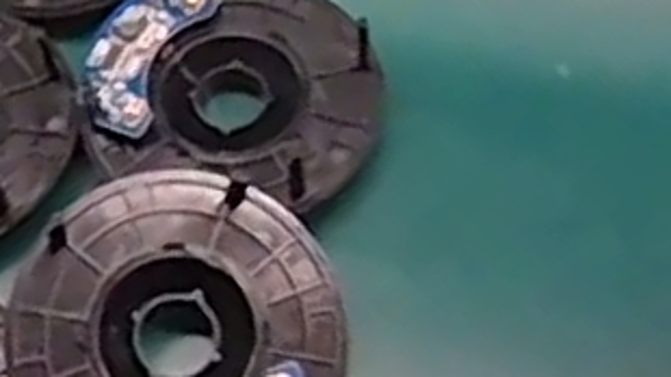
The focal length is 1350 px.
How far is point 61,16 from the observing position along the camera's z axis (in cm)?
48.5

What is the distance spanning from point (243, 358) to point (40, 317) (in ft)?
0.210

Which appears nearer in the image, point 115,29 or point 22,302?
point 22,302

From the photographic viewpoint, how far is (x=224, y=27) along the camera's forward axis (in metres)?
0.474

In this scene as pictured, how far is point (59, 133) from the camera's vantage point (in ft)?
1.508

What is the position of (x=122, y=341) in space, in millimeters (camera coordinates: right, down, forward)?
(-66, 47, 414)

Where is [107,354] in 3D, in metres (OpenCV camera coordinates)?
(-0.070, 0.051, 0.411)

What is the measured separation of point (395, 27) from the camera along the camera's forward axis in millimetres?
493

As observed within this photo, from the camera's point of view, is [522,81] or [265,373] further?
[522,81]

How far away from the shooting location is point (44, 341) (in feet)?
1.340

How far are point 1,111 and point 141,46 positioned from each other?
2.18 inches

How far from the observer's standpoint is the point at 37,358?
407mm

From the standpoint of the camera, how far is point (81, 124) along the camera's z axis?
45.9cm

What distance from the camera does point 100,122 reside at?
0.451 meters

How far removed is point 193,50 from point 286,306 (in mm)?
110

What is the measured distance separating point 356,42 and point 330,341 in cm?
10.7

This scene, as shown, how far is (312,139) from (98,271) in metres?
0.089

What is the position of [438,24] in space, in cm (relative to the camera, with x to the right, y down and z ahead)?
(3.7, -5.9, 48.8)

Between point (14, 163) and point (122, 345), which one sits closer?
point (122, 345)

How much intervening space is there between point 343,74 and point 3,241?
0.423 feet

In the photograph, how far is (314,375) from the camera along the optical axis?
417 millimetres
